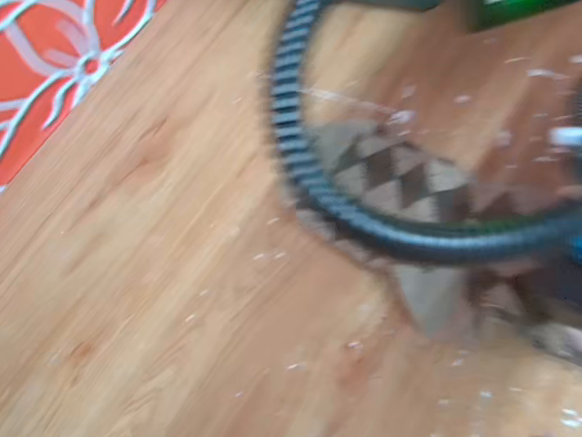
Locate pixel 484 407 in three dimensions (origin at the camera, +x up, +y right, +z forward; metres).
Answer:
(-0.090, 0.102, 0.289)

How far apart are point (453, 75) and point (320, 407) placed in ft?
0.751

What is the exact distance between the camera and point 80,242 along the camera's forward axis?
1.663ft

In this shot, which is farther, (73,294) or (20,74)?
(20,74)

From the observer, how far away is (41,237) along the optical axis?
1.756 ft

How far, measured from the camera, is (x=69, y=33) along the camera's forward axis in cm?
60.6

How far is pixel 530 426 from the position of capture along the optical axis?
0.903ft

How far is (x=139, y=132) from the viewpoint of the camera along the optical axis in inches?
21.16

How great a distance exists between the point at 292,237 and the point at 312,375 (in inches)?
3.64

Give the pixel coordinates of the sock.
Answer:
(386, 177)

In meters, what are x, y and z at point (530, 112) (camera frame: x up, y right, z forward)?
(0.065, 0.158, 0.343)

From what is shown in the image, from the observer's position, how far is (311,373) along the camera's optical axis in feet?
1.134

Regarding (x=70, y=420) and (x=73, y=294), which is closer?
(x=70, y=420)

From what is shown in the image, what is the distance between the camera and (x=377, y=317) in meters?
0.339

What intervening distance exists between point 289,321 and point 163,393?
101 millimetres

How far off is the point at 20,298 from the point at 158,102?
0.666ft

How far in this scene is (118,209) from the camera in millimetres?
500
